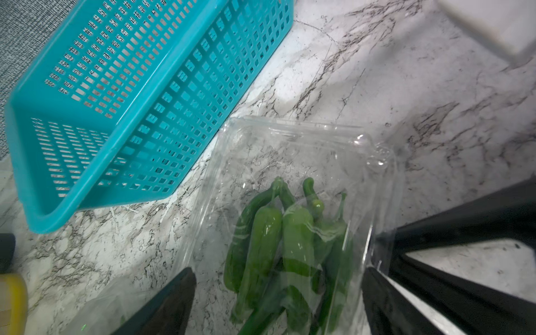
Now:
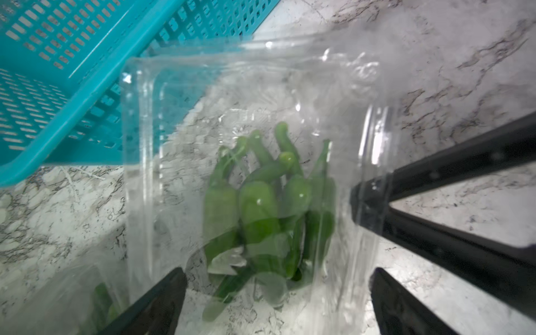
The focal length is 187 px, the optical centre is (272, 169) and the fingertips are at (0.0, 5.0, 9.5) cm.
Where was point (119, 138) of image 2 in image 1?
[143, 179]
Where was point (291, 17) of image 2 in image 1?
[300, 44]
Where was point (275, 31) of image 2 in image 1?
[285, 61]
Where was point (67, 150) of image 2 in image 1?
[100, 195]
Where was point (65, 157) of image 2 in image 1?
[97, 201]
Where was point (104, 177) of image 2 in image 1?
[138, 210]
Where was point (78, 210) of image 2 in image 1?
[117, 240]
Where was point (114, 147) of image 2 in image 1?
[139, 188]
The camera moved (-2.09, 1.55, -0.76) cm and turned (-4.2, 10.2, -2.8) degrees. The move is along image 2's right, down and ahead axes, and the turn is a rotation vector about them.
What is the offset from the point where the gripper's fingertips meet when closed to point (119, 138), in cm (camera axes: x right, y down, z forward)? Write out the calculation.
Match in image 1: (143, 179)
Lens distortion: small
Corrected for the turn = (143, 179) rotated by (4.2, -10.2, 2.8) degrees = (86, 158)
Parallax in x = 86 - 119 = -33 px
Pixels from centre = 86 - 272 = -186 px
Depth = (focal length * move right - pixels from centre * move ahead) / parallax = (187 * (-2.09) - (-186) * (-0.76)) / (-33) = (-390.83 - 141.36) / (-33) = -532.19 / (-33) = 16.1 cm
Right of the camera = (x - centre x) * depth / focal length = (119 - 272) * 16.1 / 187 = -13.2 cm
Down from the camera = (y - centre y) * depth / focal length = (138 - 169) * 16.1 / 187 = -2.7 cm
Offset = (right, down, depth) - fingertips = (-13.2, -2.7, 16.1) - (0.0, 5.0, 9.5) = (-13.2, -7.7, 6.6) cm
Between the fingers? no
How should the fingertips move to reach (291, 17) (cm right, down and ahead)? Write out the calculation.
Match in image 1: (300, 44)
Lens distortion: small
Corrected for the turn = (300, 44) rotated by (4.2, -10.2, 2.8) degrees = (274, 26)
Parallax in x = 274 - 291 = -17 px
Pixels from centre = 274 - 272 = 2 px
Depth = (focal length * move right - pixels from centre * move ahead) / parallax = (187 * (-2.09) - 2 * (-0.76)) / (-17) = (-390.83 - (-1.52)) / (-17) = -389.31 / (-17) = 22.9 cm
Right of the camera: about 2.3 cm
Down from the camera: about -17.5 cm
Offset = (right, down, depth) - fingertips = (2.3, -17.5, 22.9) - (0.0, 5.0, 9.5) = (2.3, -22.5, 13.4) cm
Between the fingers? no
